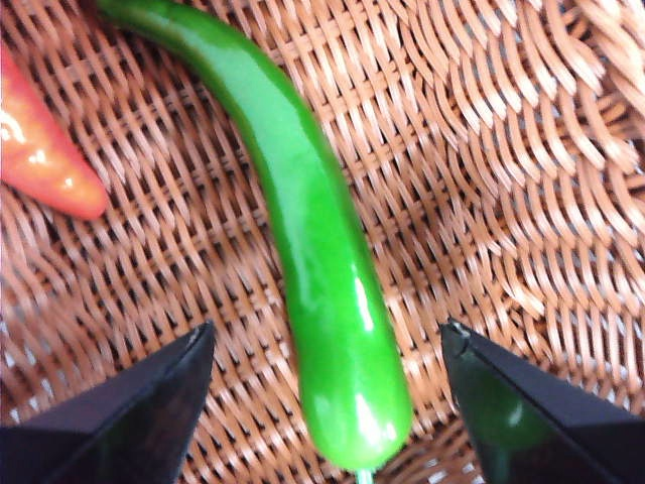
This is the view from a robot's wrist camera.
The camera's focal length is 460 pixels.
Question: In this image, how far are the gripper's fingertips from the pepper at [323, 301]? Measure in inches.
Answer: 0.5 inches, roughly.

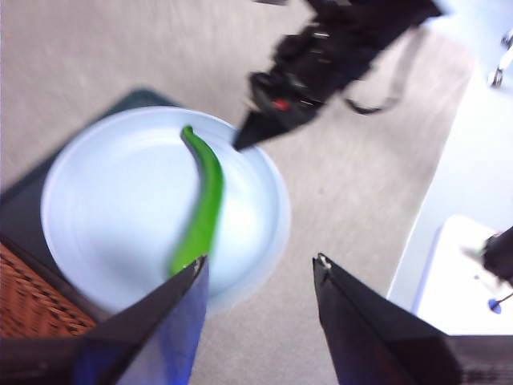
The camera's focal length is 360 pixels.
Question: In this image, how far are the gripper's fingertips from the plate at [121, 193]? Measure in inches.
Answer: 10.3 inches, roughly.

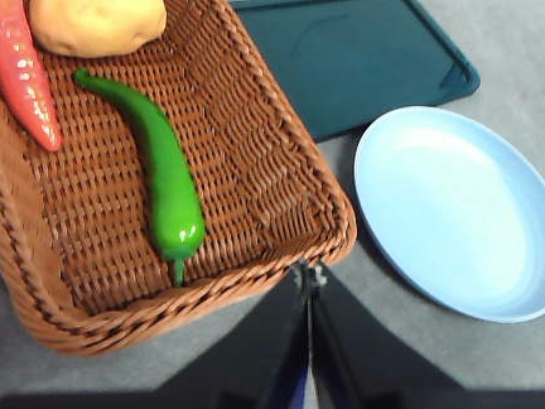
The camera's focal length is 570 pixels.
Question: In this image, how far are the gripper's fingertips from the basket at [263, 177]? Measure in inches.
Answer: 10.5 inches, roughly.

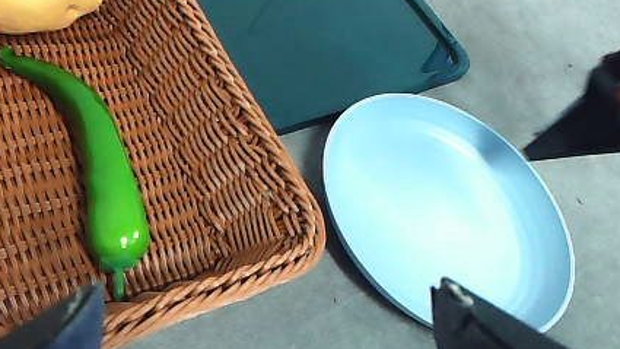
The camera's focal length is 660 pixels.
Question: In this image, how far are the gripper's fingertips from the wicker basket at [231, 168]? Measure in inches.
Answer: 10.2 inches, roughly.

